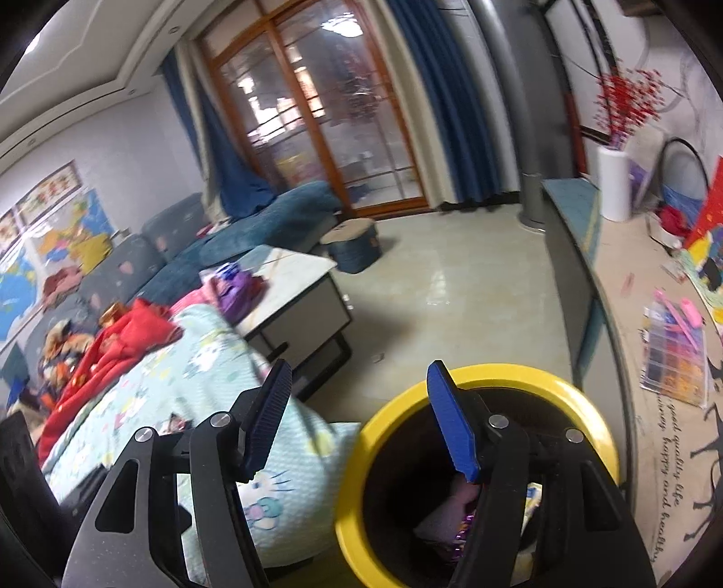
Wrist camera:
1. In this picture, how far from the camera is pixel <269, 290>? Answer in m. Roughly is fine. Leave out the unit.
0.9
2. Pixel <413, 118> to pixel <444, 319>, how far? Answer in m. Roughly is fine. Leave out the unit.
1.3
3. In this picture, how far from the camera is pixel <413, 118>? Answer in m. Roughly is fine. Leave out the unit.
1.5
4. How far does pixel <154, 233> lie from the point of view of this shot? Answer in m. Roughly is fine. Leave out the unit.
2.2
